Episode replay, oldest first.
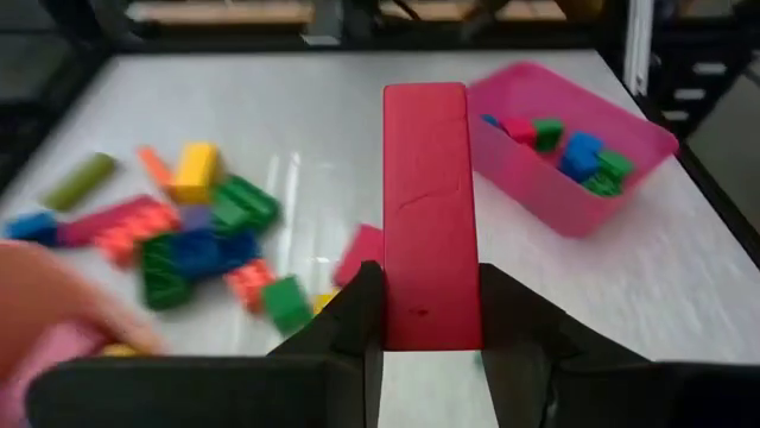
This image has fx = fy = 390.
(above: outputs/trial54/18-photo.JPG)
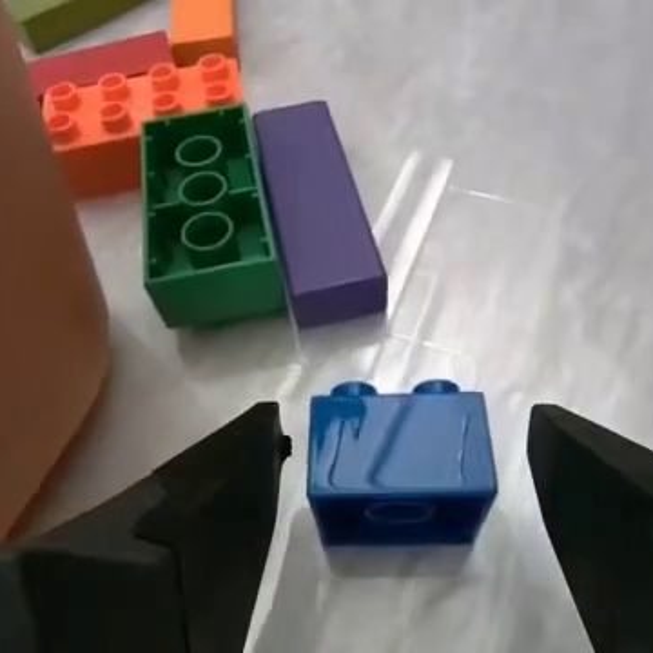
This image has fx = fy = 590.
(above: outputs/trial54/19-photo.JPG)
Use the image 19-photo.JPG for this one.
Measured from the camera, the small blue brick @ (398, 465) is 0.10 metres away.
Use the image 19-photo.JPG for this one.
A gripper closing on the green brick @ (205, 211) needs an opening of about 0.03 metres.
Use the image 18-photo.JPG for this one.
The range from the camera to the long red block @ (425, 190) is 0.10 metres.
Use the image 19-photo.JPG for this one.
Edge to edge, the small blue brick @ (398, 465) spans 0.03 metres.
